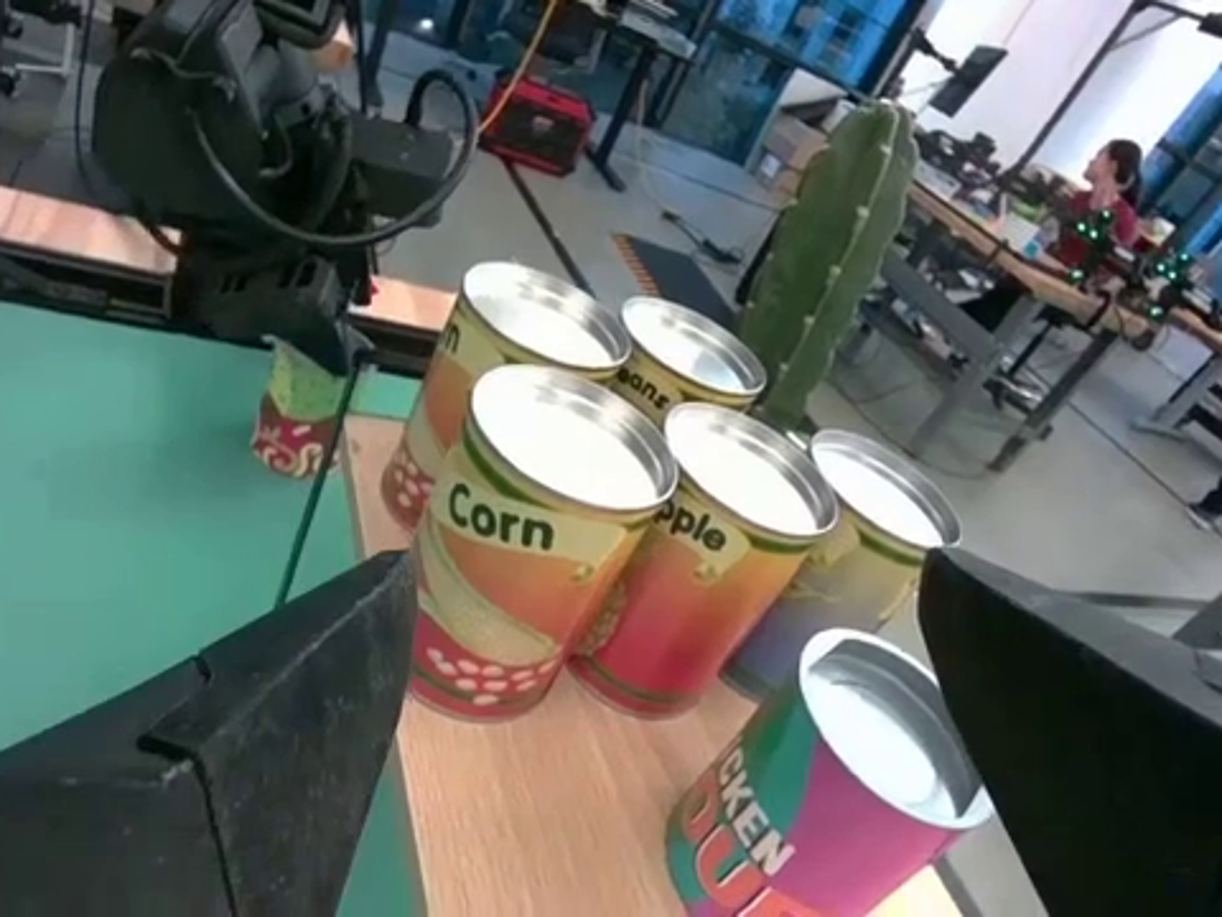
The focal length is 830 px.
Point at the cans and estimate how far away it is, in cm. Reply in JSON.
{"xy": [540, 510], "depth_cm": 22.8}
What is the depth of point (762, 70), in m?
5.041
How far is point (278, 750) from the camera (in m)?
0.070
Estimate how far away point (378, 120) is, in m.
0.419
